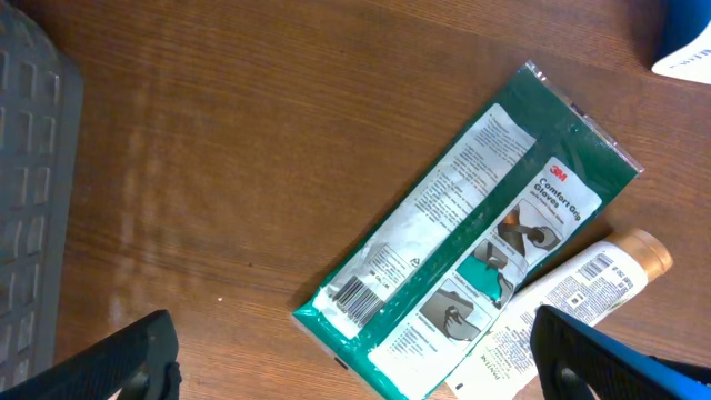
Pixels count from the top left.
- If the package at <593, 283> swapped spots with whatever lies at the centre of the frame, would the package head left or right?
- left
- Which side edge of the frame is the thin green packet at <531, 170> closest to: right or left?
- right
